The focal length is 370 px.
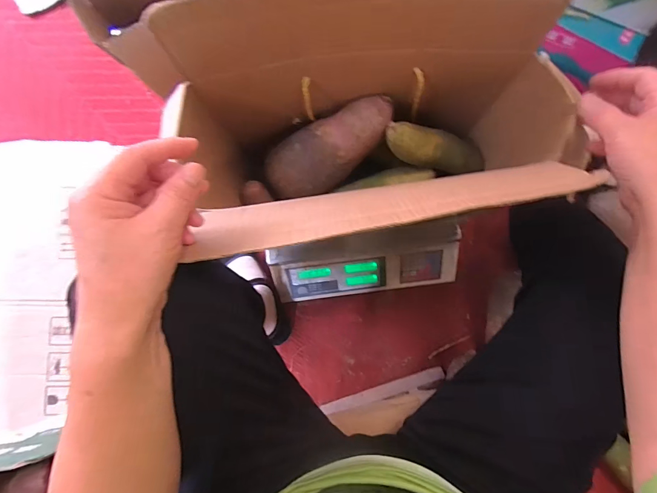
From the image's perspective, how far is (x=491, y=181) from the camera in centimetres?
31.5

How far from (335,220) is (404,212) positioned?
2.16 inches

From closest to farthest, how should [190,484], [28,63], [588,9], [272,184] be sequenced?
[190,484]
[272,184]
[588,9]
[28,63]

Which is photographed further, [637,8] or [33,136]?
[33,136]

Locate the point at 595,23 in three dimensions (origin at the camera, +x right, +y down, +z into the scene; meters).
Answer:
(0.447, -0.371, 0.580)

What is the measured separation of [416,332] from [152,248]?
57.5 centimetres

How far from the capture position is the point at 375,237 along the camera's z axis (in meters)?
0.609

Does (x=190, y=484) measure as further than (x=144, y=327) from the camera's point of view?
Yes

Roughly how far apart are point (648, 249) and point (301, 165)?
362 millimetres

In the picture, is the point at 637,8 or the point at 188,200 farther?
the point at 637,8

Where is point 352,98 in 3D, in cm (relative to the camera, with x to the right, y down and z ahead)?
(3.1, -18.1, 44.9)

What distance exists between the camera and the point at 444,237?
624mm

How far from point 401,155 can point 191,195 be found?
0.912ft

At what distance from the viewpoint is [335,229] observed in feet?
0.915

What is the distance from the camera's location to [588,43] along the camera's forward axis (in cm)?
58.1

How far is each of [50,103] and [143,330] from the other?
0.797 m

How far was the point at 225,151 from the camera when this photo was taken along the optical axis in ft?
1.540

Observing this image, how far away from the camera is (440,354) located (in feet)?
2.290

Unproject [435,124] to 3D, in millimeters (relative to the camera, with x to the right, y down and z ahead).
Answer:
(148, -168, 495)

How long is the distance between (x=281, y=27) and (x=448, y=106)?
226 millimetres

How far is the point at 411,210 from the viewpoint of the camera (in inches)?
11.03

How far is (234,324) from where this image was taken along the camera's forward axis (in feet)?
1.104

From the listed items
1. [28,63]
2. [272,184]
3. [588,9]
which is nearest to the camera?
[272,184]
